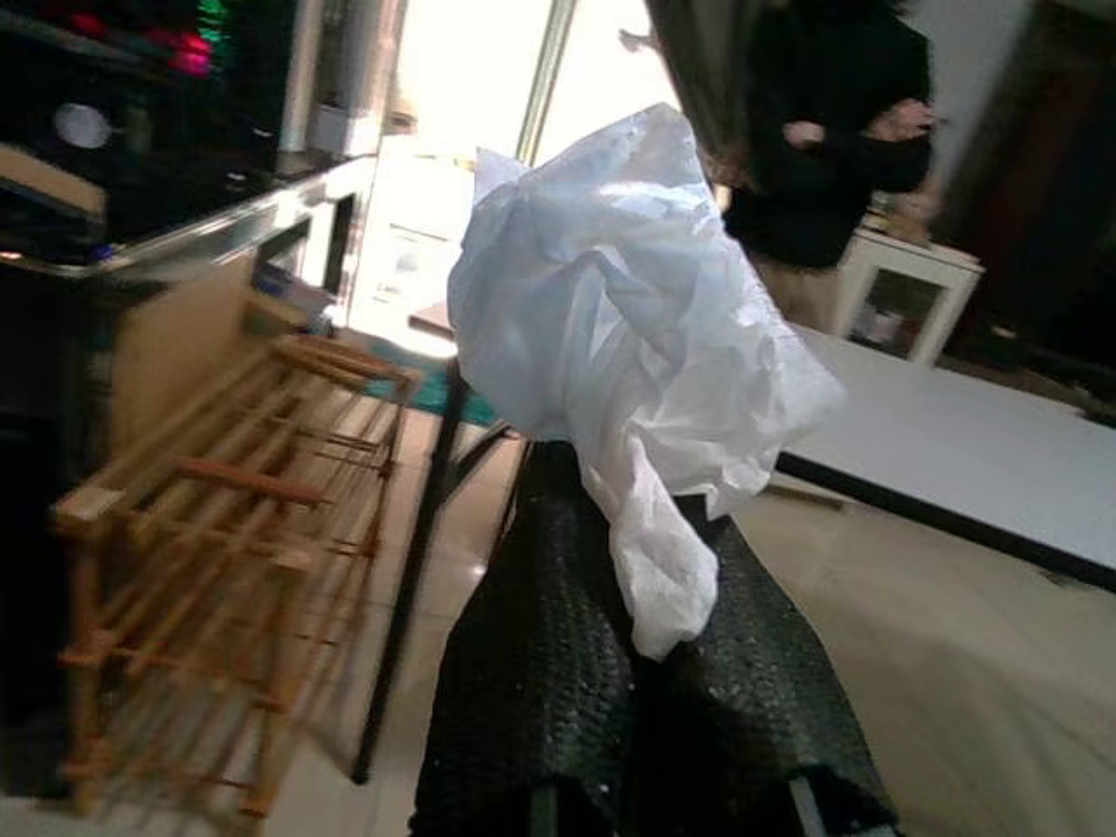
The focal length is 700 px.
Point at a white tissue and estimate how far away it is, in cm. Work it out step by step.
Position in the image: (621, 332)
Edge pixels: (526, 434), (766, 295)
Size in pixels = √((766 - 526)² + (434 - 295)²) = 277 px
Actual size ≈ 3.3 cm
Distance from the camera = focal length · actual size / size in pixels = 700 · 3.3 / 277 = 8.3 cm
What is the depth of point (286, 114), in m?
1.045
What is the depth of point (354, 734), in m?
0.996
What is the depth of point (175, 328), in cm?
86.3
